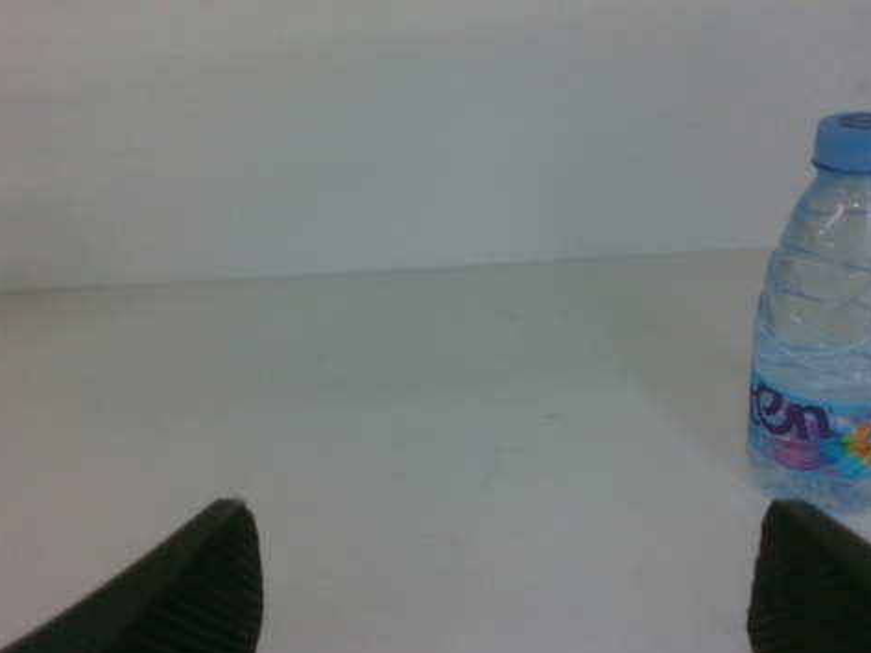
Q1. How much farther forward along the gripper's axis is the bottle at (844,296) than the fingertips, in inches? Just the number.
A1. 7.9

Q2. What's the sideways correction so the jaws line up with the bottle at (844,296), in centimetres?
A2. right by 13.5

